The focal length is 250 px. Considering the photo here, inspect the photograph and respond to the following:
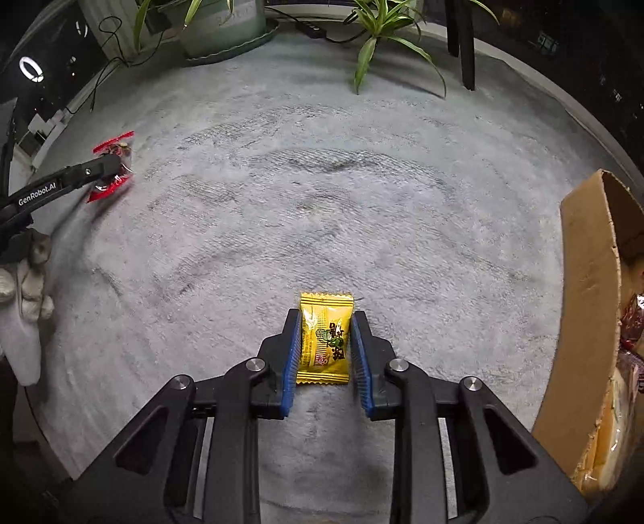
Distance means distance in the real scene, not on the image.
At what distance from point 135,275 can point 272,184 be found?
0.12 m

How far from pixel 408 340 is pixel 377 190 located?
0.09m

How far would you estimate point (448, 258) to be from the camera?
13.3 cm

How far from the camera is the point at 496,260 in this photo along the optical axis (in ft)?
0.43

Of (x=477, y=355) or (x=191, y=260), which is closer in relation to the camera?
(x=477, y=355)

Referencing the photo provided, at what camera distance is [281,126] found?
0.17 meters

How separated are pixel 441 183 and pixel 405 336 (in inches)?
4.02

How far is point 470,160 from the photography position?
15.5 centimetres

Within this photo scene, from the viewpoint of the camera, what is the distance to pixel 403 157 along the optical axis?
157 mm

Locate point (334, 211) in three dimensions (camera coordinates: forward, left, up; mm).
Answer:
(146, -7, 26)

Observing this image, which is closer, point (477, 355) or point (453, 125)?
point (477, 355)

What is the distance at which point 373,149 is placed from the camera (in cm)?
16.0

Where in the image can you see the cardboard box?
(592, 291)

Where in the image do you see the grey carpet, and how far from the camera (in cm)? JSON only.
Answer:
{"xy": [322, 181], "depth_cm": 15.3}

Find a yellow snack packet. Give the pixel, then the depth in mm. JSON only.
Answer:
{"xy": [325, 339], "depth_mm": 118}

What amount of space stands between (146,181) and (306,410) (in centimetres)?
21.2

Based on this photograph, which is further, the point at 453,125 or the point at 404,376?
the point at 453,125

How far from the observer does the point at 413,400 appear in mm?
61

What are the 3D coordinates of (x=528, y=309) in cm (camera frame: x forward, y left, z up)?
(11.8, -13.4, -3.5)

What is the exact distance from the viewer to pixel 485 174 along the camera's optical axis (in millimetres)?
151
